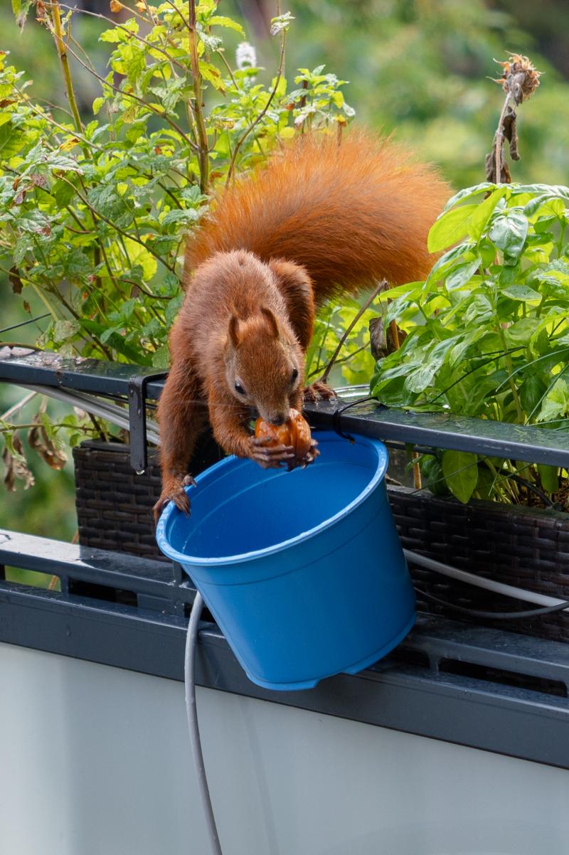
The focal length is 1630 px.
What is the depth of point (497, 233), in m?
0.990
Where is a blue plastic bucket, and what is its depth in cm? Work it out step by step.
Location: (297, 562)
Edges: (213, 466), (379, 656)
Size in the image = sqrt((379 - 213)^2 + (656 - 466)^2) = 252 px
True size ≈ 15.2 cm
Depth = focal length * true size / size in the image = 1630 * 15.2 / 252 = 98.3 cm
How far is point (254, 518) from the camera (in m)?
1.072
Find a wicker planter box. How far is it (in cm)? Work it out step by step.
Location: (123, 495)
Edges: (79, 528), (210, 435)
Size in the image = sqrt((210 - 79)^2 + (528 - 435)^2) = 161 px
True size ≈ 12.5 cm
Depth = focal length * true size / size in the image = 1630 * 12.5 / 161 = 126.6 cm
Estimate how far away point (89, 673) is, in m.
1.117
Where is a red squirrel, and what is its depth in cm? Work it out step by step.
Location: (284, 286)
Edges: (155, 515), (383, 142)
Size in the image = sqrt((383 - 155)^2 + (515 - 142)^2) = 437 px
True size ≈ 32.1 cm
Depth = focal length * true size / size in the image = 1630 * 32.1 / 437 = 119.7 cm
